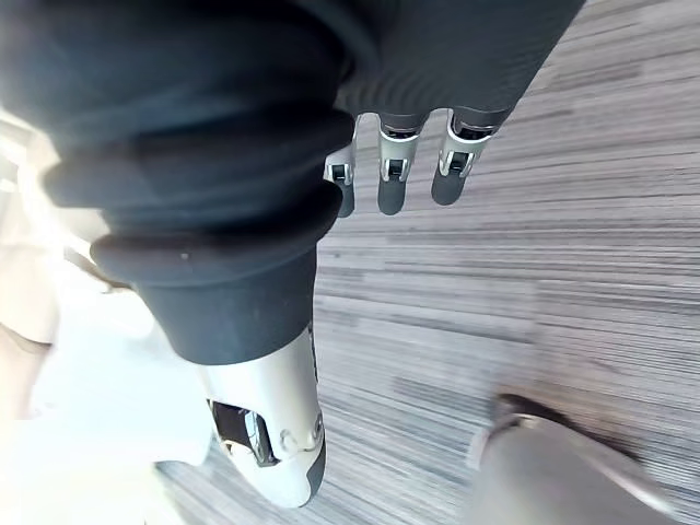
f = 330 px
Would pixel (x=249, y=341) be more than 0.04 meters from the camera in this shot?
Yes.
Less than 0.096 meters between the lens and pixel (x=249, y=363)?
Yes.
Camera distance of pixel (x=340, y=360)? In meters, please.
Estimated at 0.654 meters.
Of pixel (x=331, y=291) and pixel (x=445, y=488), which is a longer way from the camera?
Pixel (x=331, y=291) sits farther back.
Who's farther from the camera here, pixel (x=389, y=102) or pixel (x=72, y=429)?
Pixel (x=72, y=429) is the farther one.
Estimate the real-world distance between pixel (x=389, y=102) and pixel (x=445, y=488). In meters, please.
Just about 0.572 meters.
